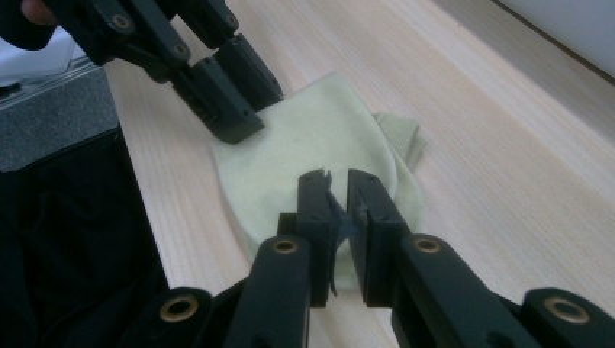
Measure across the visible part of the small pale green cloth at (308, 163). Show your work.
True size: about 10.4 cm
Edge pixels: (220, 177), (422, 145)
Size in pixels = sqrt((422 - 220)^2 + (177 - 145)^2) = 205 px
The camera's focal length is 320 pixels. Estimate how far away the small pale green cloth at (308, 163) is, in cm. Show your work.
Distance = focal length * true size / size in pixels = 320 * 10.4 / 205 = 16.2 cm
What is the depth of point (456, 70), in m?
0.18
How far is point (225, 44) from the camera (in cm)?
15.3
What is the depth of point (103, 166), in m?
0.27
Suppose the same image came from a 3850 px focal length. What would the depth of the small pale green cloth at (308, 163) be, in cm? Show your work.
Distance = focal length * true size / size in pixels = 3850 * 10.4 / 205 = 195.3 cm
